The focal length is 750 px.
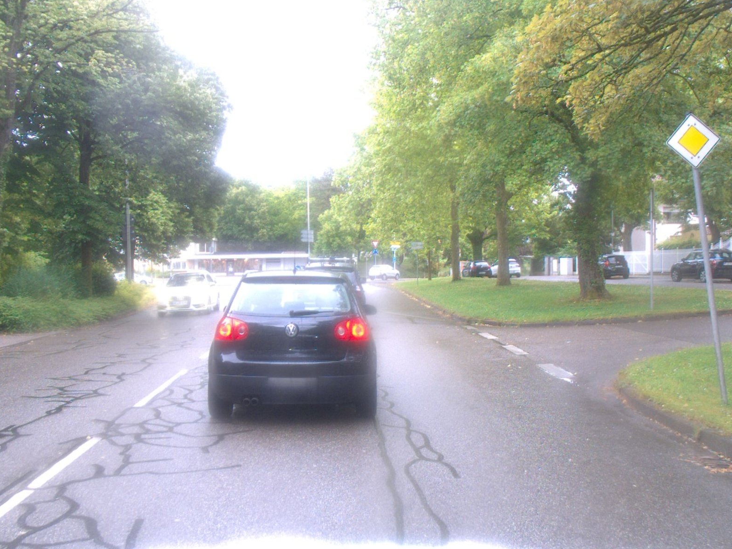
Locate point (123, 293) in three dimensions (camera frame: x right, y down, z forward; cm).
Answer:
(-1015, 76, 3114)

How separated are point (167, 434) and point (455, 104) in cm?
1530

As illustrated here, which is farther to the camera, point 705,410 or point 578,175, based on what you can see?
point 578,175

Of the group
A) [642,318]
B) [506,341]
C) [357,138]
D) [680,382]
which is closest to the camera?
[680,382]

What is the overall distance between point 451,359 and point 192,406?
5527 millimetres

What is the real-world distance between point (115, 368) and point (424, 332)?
26.7ft

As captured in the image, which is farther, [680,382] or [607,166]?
[607,166]

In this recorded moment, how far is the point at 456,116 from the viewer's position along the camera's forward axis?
19.9 meters

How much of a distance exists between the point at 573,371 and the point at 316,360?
550 centimetres

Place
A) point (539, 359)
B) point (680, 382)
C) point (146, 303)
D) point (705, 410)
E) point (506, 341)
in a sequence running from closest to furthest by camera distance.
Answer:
point (705, 410) < point (680, 382) < point (539, 359) < point (506, 341) < point (146, 303)

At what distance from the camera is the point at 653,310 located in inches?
752

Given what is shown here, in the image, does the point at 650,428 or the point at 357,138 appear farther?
the point at 357,138

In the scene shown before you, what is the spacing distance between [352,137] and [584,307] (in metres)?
21.3

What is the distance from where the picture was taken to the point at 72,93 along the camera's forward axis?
2253 cm

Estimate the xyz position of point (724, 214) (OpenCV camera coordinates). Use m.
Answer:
(11.03, -1.76, 23.37)

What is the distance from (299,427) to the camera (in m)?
7.07

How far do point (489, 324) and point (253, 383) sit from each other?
14.8 m

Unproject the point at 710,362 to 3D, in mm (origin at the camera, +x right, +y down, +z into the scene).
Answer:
(4743, 1162, 10476)

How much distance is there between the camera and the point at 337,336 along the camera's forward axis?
7176 millimetres

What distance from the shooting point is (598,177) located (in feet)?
76.2

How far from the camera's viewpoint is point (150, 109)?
96.9ft

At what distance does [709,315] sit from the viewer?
1884 centimetres

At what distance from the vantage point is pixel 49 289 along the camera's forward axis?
2147 cm
